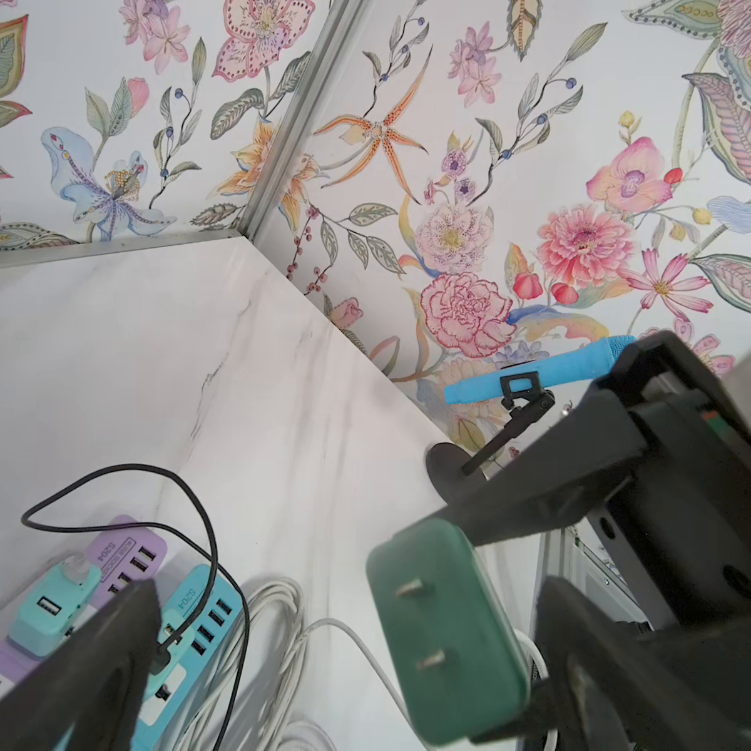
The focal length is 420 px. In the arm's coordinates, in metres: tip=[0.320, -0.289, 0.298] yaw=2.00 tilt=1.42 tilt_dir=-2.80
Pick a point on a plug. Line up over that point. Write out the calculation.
Plug: pixel (444, 630)
Spot straight below the gripper: below the picture
Gap right in the picture: about 0.016 m
Gap up in the picture: about -0.006 m (measured parallel to the ground, though from here the point appears above the landing spot)
Picture right, in the arm's axes = (cos(yaw), sin(yaw)) = (cos(2.00), sin(2.00)) = (-0.416, 0.909)
Picture up, in the arm's axes = (-sin(yaw), cos(yaw)) = (-0.909, -0.416)
Move = gap right * picture right + gap up * picture up = 0.016 * (-0.416, 0.909) + (-0.006) * (-0.909, -0.416) = (-0.001, 0.017) m
New position = tip + move = (0.320, -0.289) + (-0.001, 0.017) = (0.319, -0.272) m
Length of the move = sqrt((-0.001)^2 + 0.017^2) = 0.017 m
Lined up already (within 0.02 m)? 0.017 < 0.02, so yes
